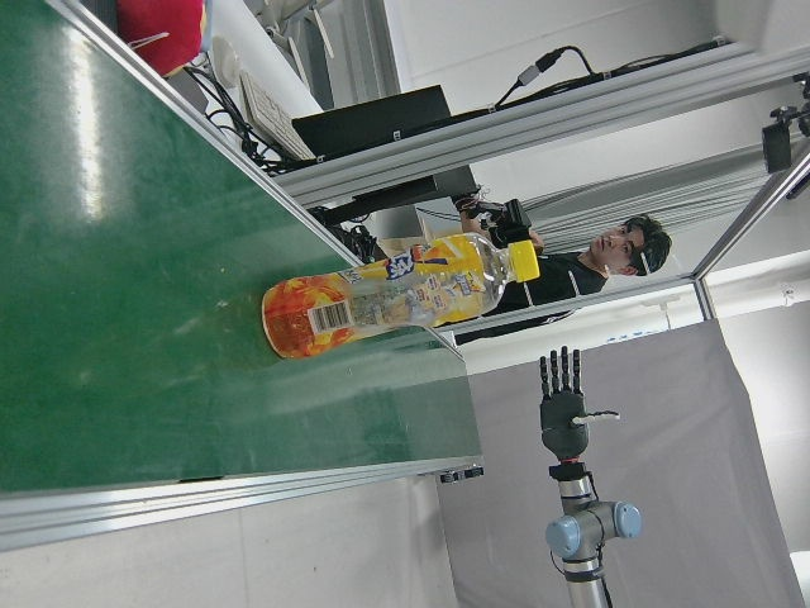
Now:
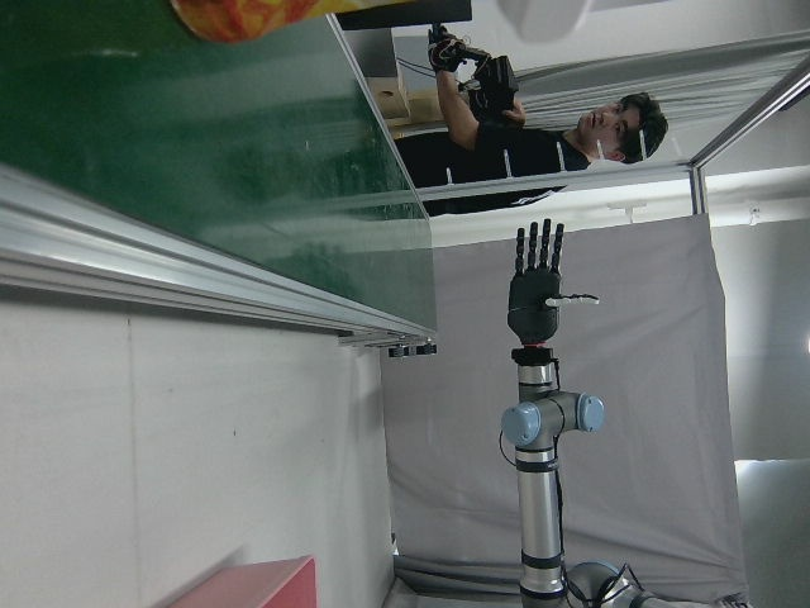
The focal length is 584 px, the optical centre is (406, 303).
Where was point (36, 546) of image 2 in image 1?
out of view
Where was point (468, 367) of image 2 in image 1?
[518, 483]
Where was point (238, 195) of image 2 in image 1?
[316, 430]
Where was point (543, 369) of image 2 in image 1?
[580, 482]
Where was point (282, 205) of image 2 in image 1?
[340, 421]
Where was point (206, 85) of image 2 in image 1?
[296, 378]
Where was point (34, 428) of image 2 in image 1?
[189, 580]
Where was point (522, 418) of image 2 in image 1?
[562, 532]
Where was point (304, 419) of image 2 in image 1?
[370, 550]
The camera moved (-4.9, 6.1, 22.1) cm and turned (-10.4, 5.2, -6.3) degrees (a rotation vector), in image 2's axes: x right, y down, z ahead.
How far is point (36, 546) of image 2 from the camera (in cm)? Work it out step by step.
In image 1: out of view, so can't triangulate
Depth ≈ 40.7 cm
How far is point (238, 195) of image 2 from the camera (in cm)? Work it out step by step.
In image 1: (316, 430)
Lens distortion: small
Corrected for the turn = (316, 430) rotated by (10.4, -5.2, 6.3) degrees = (256, 310)
Shift in y = 310 − 195 = 115 px
Pixels from centre = 310 − 303 = 7 px
Depth = (focal length × move down − pixels from centre × move ahead) ÷ shift = (584 × 6.1 − 7 × 22.1) ÷ 115 = (3562.4 − 154.7) ÷ 115 = 3407.7 ÷ 115 = 29.6 cm
